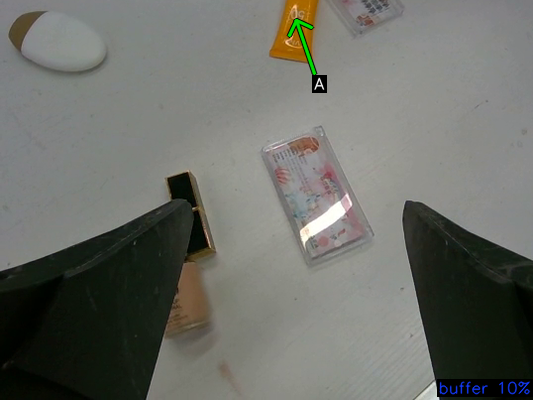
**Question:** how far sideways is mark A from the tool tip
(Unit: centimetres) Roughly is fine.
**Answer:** 1 cm to the left

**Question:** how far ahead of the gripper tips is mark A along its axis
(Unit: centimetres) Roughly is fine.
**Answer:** About 30 cm

